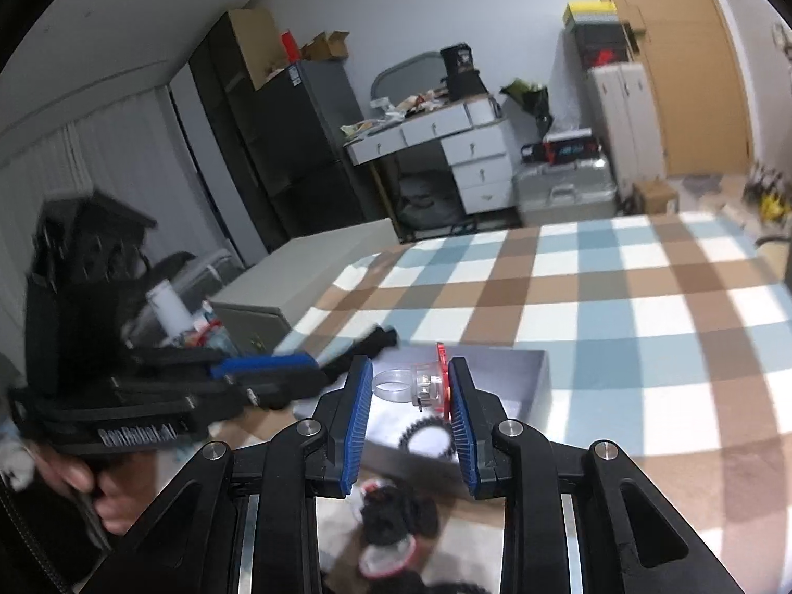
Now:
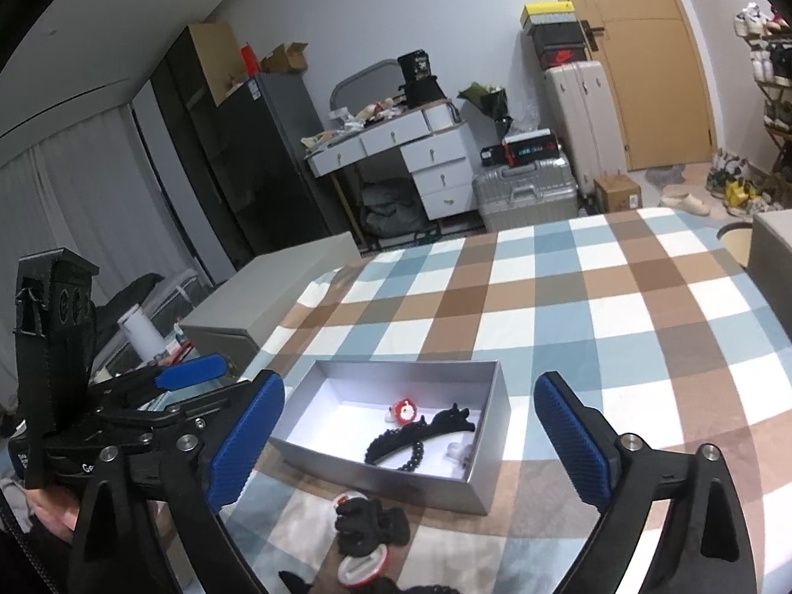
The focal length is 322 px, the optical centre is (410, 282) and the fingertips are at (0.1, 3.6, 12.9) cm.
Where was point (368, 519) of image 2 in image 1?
[399, 508]
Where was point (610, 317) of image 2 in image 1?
[652, 317]
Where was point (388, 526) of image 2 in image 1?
[418, 516]
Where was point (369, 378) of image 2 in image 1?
[407, 363]
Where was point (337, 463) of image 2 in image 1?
[372, 448]
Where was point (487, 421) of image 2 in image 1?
[533, 413]
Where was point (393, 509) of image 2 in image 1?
[425, 498]
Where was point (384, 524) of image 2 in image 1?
[414, 514]
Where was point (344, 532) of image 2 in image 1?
[369, 521]
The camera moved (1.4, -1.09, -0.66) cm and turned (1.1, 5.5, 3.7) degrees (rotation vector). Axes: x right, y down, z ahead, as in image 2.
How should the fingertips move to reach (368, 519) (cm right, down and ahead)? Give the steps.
Match in image 1: (399, 508)
Lens distortion: too large to triangulate
Depth ≈ 16.1 cm
Right of the camera ≈ -2.7 cm
Down from the camera ≈ 14.9 cm
Offset = (right, down, depth) - fingertips = (-2.7, 14.9, 16.1) - (0.1, 3.6, 12.9) = (-2.8, 11.3, 3.2) cm
Between the fingers? no
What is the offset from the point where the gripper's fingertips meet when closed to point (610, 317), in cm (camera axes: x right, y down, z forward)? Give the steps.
Match in image 1: (652, 317)
Lens distortion: too large to triangulate
Depth ≈ 28.2 cm
Right of the camera ≈ 20.4 cm
Down from the camera ≈ 3.5 cm
Offset = (right, down, depth) - fingertips = (20.4, 3.5, 28.2) - (0.1, 3.6, 12.9) = (20.3, -0.1, 15.3) cm
Between the fingers? no
